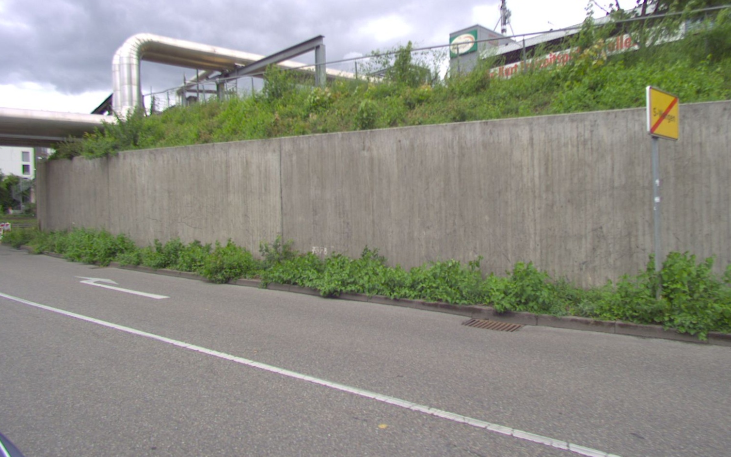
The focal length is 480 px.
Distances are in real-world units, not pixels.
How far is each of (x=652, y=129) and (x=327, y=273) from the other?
6259 mm

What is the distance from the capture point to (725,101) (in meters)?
6.46

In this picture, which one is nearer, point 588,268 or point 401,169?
point 588,268

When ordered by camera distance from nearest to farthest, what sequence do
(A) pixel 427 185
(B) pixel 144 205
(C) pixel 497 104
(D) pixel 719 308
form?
(D) pixel 719 308 → (A) pixel 427 185 → (C) pixel 497 104 → (B) pixel 144 205

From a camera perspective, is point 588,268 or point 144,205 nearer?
point 588,268

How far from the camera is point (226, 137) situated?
49.3ft

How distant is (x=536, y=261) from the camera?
816cm

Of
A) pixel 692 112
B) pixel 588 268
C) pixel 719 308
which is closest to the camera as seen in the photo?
pixel 719 308

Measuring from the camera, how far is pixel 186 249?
46.1ft

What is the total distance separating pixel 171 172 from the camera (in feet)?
50.2

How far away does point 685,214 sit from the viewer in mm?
6807

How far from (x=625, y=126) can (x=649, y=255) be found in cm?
193

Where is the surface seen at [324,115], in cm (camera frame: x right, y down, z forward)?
(-115, -310, 1357)

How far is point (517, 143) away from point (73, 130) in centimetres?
2081

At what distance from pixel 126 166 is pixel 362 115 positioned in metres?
9.83

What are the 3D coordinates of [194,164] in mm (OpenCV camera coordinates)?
(-5004, -1835, 14333)

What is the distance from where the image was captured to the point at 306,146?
11.4m

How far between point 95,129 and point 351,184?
42.9ft

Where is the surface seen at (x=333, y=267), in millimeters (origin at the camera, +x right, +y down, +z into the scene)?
(-701, 840, 10953)

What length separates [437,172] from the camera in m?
9.23

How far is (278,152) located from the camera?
470 inches

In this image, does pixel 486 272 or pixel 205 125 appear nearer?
pixel 486 272

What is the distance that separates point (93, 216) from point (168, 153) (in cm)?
667
